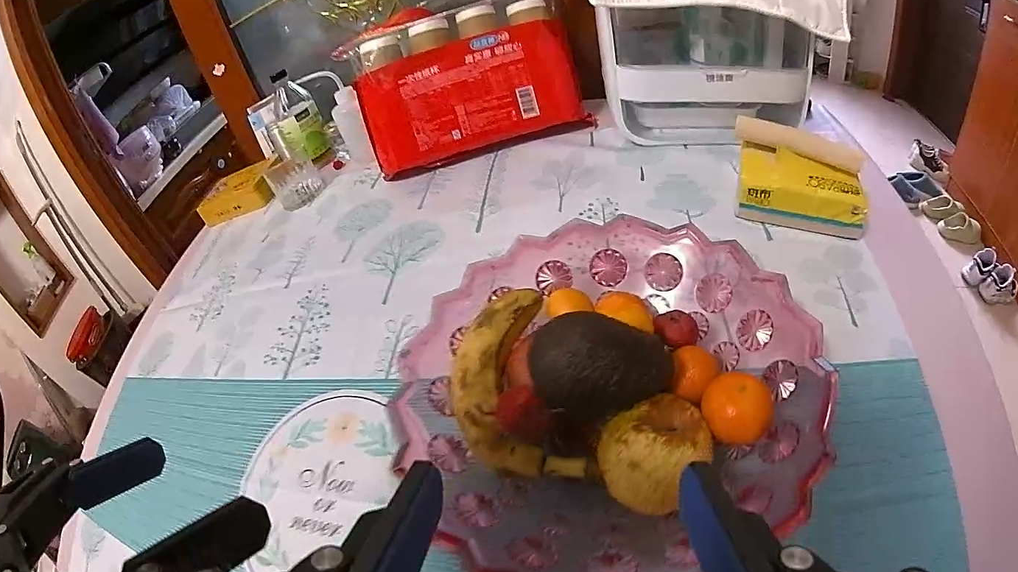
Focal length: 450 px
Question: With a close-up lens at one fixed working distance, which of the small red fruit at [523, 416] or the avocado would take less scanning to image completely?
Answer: the small red fruit

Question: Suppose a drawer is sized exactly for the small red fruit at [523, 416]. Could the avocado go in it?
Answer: no

